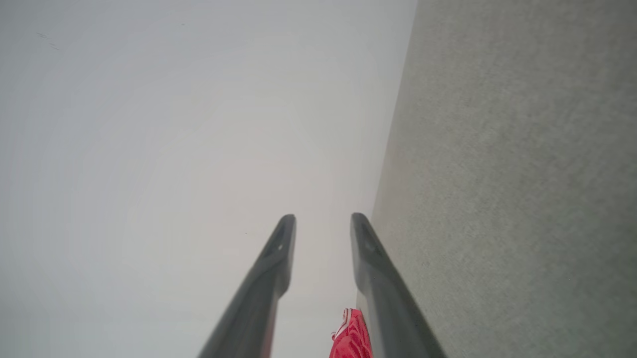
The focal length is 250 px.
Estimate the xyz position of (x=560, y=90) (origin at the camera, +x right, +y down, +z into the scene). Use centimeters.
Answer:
(12.5, -4.5, 12.2)

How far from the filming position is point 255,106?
551 mm

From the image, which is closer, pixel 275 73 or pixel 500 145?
pixel 500 145

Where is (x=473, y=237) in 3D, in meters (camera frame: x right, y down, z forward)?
(0.121, 0.047, 0.190)

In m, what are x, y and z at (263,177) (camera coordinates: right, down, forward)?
(-0.139, -0.001, 0.636)

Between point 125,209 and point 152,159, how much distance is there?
0.587 ft

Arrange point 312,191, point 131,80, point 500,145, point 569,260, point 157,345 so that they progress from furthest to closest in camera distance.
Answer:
point 157,345 > point 312,191 > point 131,80 > point 500,145 > point 569,260

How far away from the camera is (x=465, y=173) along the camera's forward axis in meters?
0.202

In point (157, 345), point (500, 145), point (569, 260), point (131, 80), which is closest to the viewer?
point (569, 260)

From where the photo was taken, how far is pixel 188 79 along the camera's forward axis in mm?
511

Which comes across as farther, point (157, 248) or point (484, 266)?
point (157, 248)

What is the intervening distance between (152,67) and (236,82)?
6.50 inches

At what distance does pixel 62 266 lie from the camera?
73.0 centimetres

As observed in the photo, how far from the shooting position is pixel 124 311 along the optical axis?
851mm

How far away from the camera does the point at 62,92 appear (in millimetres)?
487

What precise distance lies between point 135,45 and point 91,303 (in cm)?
89.2

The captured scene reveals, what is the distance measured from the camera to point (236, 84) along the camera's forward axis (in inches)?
20.64

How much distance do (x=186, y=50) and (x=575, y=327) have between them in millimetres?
629

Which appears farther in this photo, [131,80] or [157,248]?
[157,248]

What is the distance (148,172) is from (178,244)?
0.237m

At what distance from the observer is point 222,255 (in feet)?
2.460

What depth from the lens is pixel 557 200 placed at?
0.125 m

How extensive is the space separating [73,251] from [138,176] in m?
0.379
